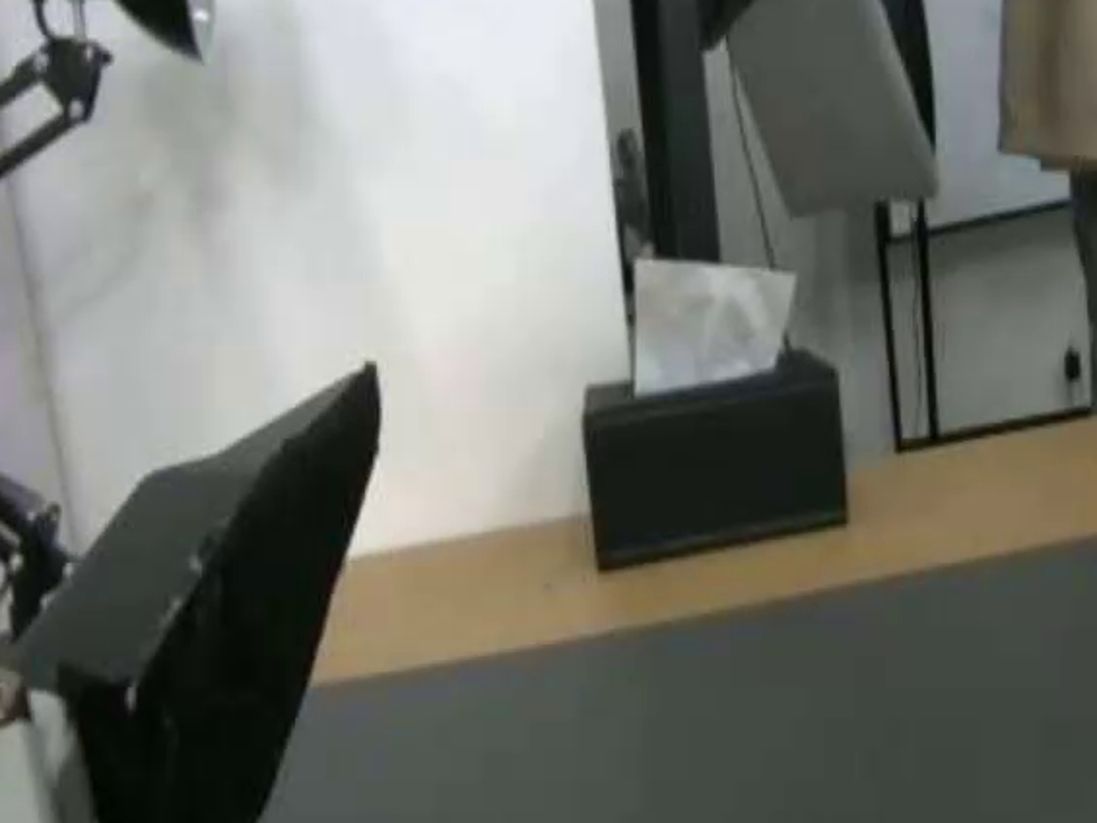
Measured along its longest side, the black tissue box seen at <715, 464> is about 19.5cm.
